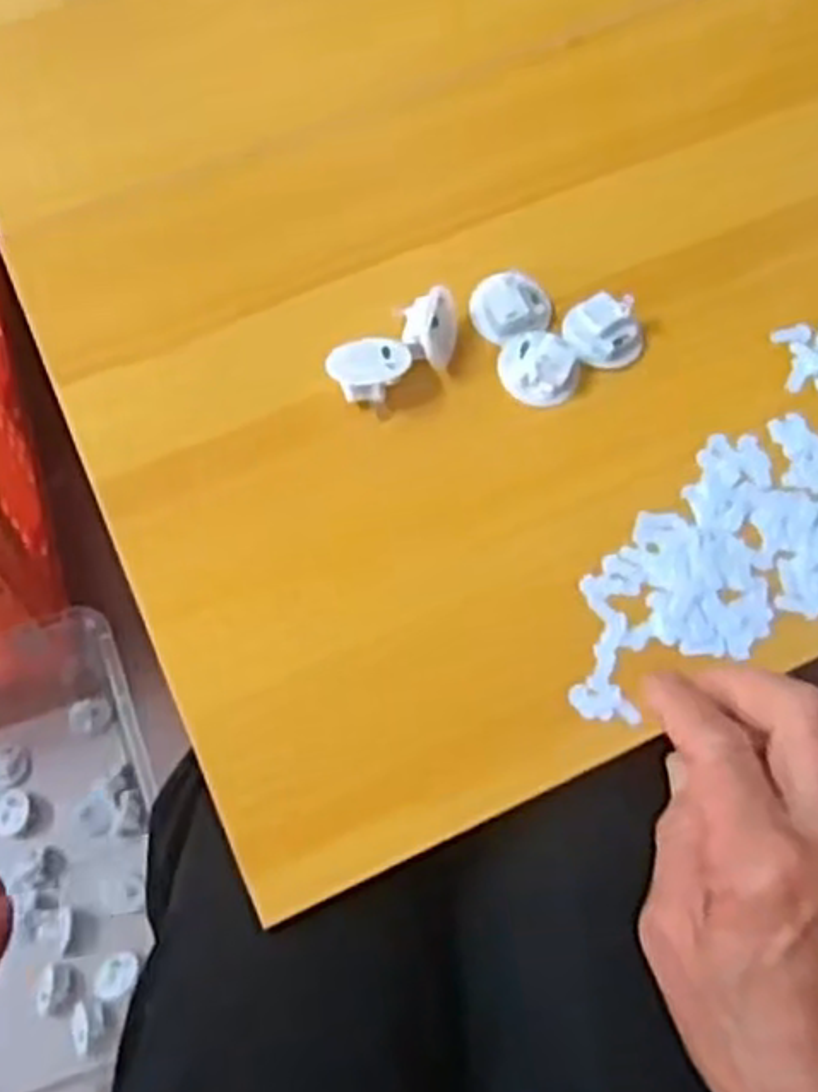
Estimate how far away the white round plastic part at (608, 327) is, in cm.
47.5
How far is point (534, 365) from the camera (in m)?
0.464
